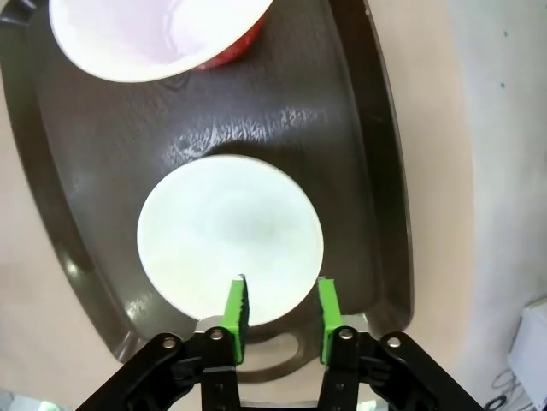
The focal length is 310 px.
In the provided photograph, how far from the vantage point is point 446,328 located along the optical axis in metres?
0.271

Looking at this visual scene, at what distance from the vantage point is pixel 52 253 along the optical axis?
0.253 metres

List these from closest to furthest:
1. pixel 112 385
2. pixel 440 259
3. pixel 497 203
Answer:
1. pixel 112 385
2. pixel 440 259
3. pixel 497 203

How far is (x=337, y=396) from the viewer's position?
0.246 ft

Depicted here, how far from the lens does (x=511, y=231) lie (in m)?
1.154

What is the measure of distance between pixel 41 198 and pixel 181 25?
181 millimetres

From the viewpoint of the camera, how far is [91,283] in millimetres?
248

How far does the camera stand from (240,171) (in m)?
0.162

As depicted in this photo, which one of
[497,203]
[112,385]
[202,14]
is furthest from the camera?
[497,203]

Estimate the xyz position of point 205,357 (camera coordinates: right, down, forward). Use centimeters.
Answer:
(-2.3, 4.5, 8.8)

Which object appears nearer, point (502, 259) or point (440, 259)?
point (440, 259)

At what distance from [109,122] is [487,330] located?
6.208 ft

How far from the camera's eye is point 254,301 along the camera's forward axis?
0.630 ft

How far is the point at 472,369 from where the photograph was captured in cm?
148.3

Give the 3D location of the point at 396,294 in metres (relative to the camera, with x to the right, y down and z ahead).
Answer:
(0.100, 0.070, 0.243)

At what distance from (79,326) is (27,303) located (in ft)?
0.281

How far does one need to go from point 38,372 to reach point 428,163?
22.67 inches

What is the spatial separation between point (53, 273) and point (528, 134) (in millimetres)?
1550

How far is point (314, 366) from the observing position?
0.289 m

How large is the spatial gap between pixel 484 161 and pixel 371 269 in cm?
112.5

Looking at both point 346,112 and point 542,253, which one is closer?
point 346,112

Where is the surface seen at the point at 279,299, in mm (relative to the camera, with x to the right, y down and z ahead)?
(1, 55, 190)

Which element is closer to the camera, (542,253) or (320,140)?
(320,140)
